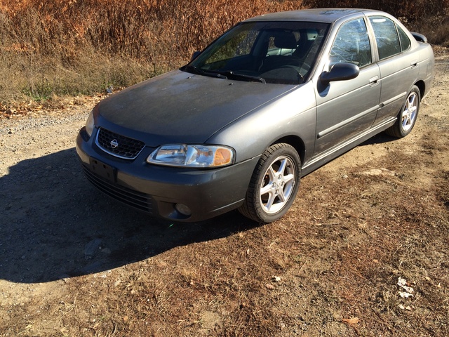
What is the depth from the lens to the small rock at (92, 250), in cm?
332.6
